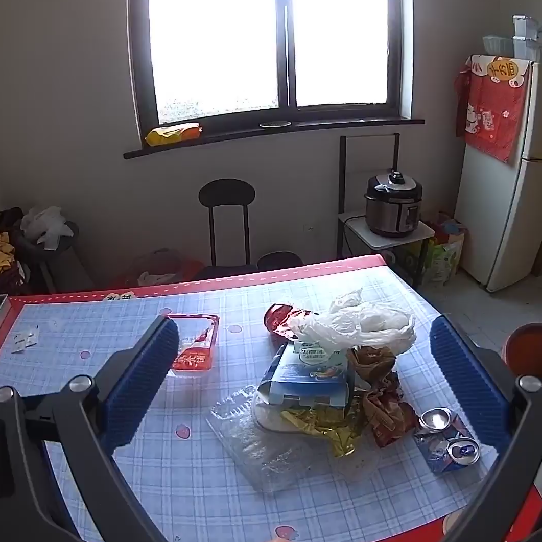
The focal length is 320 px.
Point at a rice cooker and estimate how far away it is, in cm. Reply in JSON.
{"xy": [394, 195], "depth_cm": 138.0}
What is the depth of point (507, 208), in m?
1.470
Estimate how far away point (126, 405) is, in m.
0.069
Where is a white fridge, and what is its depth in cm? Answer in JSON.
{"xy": [504, 200], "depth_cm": 147.4}
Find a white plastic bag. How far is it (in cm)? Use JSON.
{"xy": [351, 322], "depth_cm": 43.0}
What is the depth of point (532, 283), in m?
1.743
